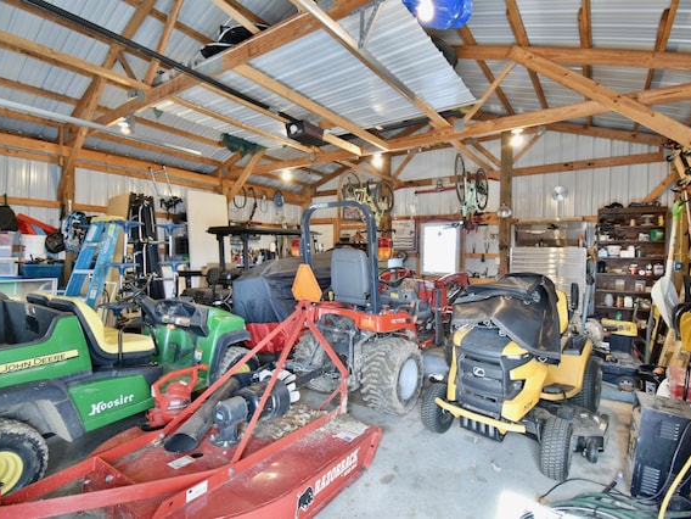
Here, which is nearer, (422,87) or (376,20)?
(376,20)

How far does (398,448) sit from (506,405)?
0.94m

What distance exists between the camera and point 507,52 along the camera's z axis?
4755 mm

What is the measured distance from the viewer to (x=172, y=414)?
2596 millimetres

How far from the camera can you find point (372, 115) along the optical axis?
5.16 m

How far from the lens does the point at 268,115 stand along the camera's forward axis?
16.8 feet

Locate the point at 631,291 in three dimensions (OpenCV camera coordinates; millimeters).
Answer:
(5762, 648, 7204)

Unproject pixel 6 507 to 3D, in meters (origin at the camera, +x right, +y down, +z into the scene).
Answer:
(-1.31, 0.96, 1.49)

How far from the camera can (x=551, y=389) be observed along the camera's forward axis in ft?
9.48

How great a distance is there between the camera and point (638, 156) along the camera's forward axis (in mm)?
7568

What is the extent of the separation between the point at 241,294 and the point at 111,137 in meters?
5.69

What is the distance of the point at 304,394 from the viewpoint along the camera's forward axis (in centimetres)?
416

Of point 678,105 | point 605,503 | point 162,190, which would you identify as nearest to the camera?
point 605,503

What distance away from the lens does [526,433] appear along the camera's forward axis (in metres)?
2.64

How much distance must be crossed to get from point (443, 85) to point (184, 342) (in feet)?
13.0

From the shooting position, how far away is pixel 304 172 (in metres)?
12.2

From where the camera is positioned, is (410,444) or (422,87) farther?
(422,87)

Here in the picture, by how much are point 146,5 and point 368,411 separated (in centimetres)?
556

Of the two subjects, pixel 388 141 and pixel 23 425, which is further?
pixel 388 141

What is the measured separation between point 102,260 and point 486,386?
4014 millimetres

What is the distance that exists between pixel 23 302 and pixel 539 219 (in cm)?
927

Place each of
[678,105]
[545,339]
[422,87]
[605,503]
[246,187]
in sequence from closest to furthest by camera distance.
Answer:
[605,503] → [545,339] → [422,87] → [678,105] → [246,187]

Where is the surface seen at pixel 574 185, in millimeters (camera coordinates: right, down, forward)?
(5371, -1719, 8435)
